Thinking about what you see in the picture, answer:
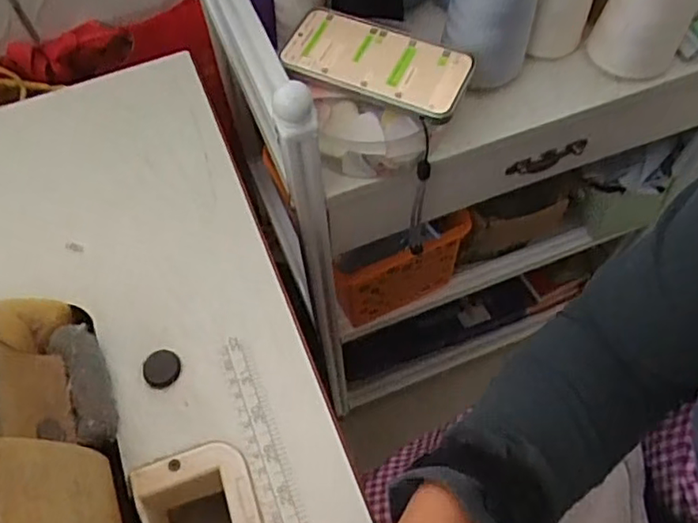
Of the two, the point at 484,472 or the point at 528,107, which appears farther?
the point at 528,107

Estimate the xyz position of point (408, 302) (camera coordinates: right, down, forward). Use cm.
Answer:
(7.4, 5.2, 77.1)

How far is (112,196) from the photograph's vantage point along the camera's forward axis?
1.515ft

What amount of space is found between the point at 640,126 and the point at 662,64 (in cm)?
8.7

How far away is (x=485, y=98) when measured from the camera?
1.794ft

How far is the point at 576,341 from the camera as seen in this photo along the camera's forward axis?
0.383 m

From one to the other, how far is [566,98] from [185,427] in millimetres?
419

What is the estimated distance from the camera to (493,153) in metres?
0.549

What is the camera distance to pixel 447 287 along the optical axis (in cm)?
78.6

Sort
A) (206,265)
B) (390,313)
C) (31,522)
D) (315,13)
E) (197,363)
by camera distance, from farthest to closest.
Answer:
(390,313)
(315,13)
(206,265)
(197,363)
(31,522)

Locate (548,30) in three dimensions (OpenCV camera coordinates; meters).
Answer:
(0.174, -0.203, 0.538)

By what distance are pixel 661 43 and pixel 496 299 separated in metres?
0.578

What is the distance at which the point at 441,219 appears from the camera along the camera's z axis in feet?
2.094

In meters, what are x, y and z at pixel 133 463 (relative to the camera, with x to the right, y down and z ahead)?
(-0.132, 0.123, 0.364)

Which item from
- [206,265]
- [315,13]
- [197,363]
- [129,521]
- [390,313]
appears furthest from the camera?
[390,313]

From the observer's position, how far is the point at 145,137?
0.479 m

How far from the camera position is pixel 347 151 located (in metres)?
0.480

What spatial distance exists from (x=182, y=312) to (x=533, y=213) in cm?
45.2

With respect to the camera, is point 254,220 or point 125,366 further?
point 254,220

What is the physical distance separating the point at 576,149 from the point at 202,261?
38.6cm

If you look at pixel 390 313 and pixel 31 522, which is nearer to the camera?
pixel 31 522

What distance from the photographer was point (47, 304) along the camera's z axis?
40.5 centimetres

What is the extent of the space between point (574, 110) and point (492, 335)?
59.4 cm
